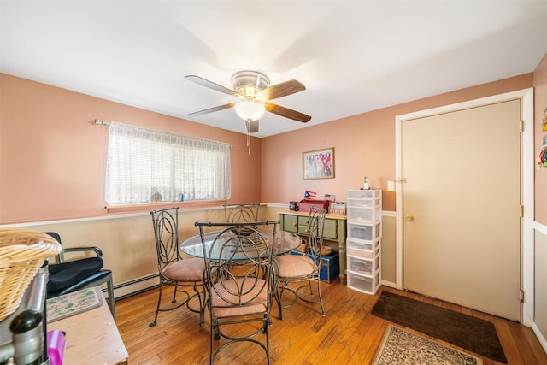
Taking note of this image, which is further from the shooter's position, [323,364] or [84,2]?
[323,364]

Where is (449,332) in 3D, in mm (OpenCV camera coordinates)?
(1571, 1338, 1930)

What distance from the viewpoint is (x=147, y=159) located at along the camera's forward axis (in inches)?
112

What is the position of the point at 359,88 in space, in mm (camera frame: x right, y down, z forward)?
(918, -1005, 2307)

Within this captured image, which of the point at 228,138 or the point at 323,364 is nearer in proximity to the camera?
the point at 323,364

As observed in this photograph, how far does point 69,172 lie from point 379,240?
12.0 feet

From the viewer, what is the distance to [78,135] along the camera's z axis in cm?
235

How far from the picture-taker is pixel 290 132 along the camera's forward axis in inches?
156

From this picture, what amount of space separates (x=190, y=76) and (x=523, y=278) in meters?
3.38

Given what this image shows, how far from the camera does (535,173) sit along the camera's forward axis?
1.92 m

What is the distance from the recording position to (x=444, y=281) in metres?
2.42

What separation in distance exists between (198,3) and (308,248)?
2459 millimetres

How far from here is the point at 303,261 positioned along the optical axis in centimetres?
233

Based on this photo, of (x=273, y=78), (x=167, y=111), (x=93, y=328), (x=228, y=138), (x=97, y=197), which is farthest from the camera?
(x=228, y=138)

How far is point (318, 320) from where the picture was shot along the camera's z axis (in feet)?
6.95

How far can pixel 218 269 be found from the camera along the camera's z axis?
5.29ft

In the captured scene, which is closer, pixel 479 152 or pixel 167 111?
pixel 479 152

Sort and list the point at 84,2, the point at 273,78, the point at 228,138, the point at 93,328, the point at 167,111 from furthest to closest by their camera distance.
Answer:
the point at 228,138 > the point at 167,111 > the point at 273,78 > the point at 84,2 > the point at 93,328

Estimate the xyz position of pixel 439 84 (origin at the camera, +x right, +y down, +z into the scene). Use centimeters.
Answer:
(170, -101, 221)

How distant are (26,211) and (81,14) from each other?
1907mm

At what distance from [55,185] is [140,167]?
0.80 metres

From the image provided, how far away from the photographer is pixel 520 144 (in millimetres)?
2023

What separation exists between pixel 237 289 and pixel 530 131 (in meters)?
2.92
